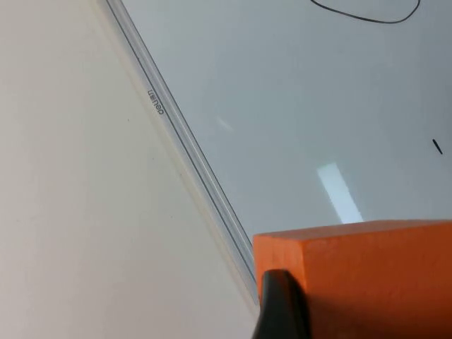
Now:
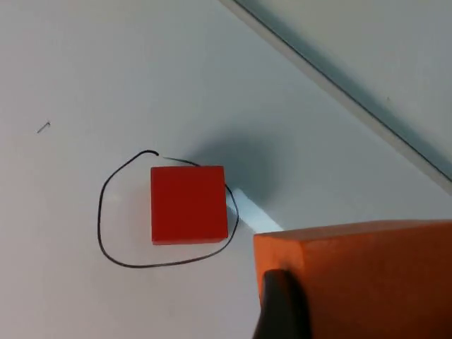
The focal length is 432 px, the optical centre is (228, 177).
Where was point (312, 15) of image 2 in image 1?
out of view
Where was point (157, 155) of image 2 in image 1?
out of view
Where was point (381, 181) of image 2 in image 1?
out of view
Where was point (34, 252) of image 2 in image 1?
out of view
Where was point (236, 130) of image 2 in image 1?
out of view
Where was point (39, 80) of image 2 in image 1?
out of view
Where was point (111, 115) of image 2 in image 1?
out of view
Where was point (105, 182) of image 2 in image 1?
out of view
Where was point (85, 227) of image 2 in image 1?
out of view
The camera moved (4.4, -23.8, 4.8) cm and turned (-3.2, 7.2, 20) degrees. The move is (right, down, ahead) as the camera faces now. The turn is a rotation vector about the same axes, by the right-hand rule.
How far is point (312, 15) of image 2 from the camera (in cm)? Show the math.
In image 1: out of view, so can't triangulate
Depth by eye: about 40.4 cm
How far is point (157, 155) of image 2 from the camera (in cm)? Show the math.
In image 1: out of view, so can't triangulate
Depth by eye: about 34.6 cm
